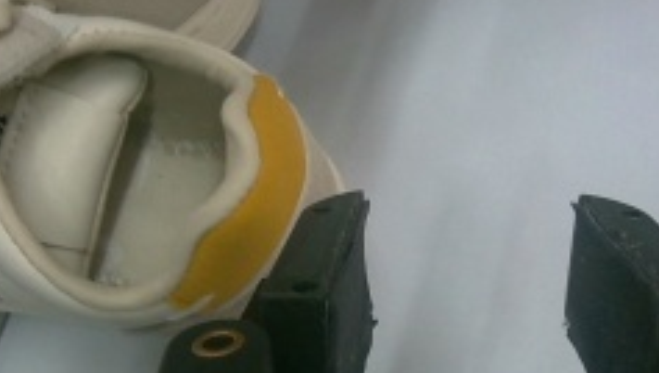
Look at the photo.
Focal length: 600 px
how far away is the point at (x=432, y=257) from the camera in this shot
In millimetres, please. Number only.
170

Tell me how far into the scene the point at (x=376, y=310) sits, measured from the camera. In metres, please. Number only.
0.166

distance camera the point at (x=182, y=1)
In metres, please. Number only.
0.167

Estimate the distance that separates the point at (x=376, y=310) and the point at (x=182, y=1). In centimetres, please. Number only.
9.7

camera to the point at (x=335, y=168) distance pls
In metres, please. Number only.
0.183

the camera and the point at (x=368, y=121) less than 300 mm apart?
Yes

